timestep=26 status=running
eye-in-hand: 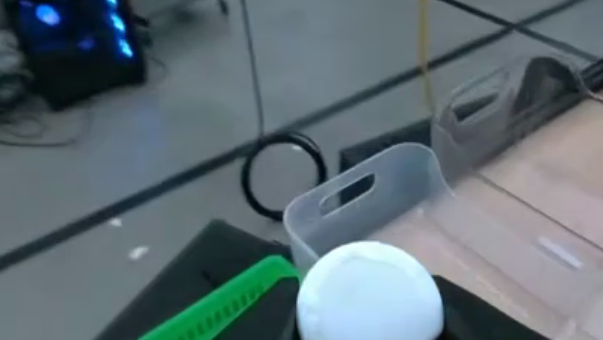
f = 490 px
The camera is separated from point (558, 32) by 8.1 ft.
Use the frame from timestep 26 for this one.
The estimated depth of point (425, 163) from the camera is 1.3 ft.
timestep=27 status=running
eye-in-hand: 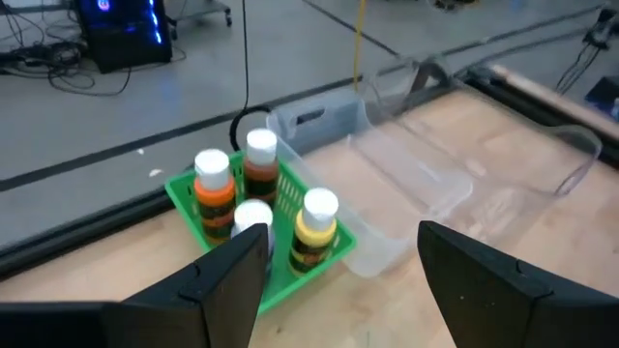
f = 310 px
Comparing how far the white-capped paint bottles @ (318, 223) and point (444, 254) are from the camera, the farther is the white-capped paint bottles @ (318, 223).
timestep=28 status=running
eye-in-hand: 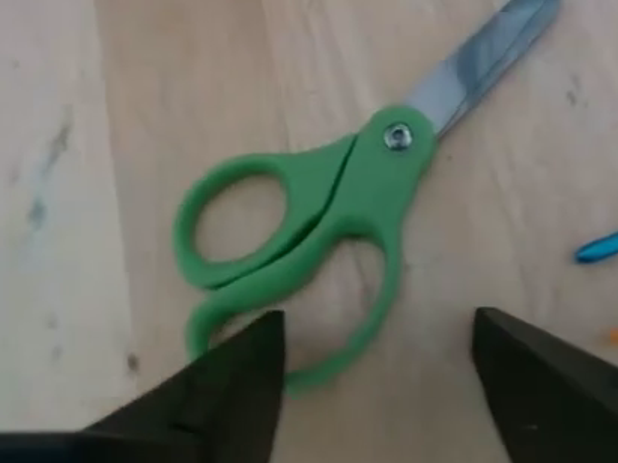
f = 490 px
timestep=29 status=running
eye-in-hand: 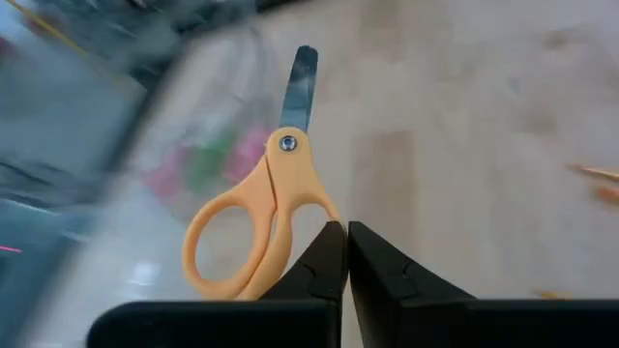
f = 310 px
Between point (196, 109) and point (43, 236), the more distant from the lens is point (196, 109).
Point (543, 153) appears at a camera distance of 0.7 ft.
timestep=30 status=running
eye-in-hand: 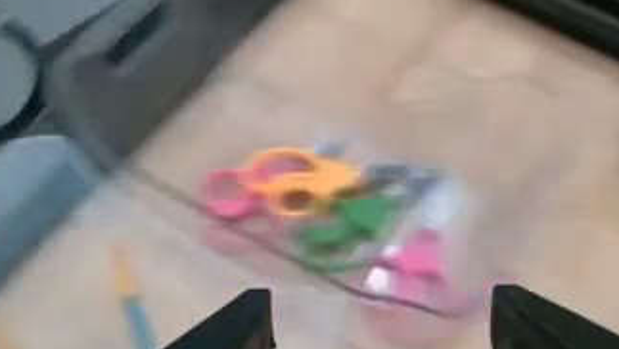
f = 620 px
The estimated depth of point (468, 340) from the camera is 1.2 ft.
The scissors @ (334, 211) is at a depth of 1.3 ft.
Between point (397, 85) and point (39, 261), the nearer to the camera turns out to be point (39, 261).
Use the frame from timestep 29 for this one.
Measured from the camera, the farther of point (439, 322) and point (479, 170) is point (479, 170).
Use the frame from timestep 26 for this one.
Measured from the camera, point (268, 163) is 5.7 ft away.
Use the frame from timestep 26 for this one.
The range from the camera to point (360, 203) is 1.3 ft.
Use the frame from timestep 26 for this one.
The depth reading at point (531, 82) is 1.8 ft.
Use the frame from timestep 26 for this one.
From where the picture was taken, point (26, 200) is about 5.8 ft away.
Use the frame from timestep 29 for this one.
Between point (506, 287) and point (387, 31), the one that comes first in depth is point (506, 287).
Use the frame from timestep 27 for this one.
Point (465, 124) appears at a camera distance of 1.8 ft.
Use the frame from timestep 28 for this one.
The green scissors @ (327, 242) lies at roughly 0.4 ft from the camera.
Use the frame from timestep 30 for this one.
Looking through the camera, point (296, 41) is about 1.6 ft away.
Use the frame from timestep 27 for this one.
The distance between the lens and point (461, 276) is 0.3 ft.
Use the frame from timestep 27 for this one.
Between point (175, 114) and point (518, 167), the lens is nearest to point (518, 167).
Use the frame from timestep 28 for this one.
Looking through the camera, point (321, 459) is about 0.4 ft away.
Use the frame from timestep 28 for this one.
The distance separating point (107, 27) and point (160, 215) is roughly 0.2 ft.
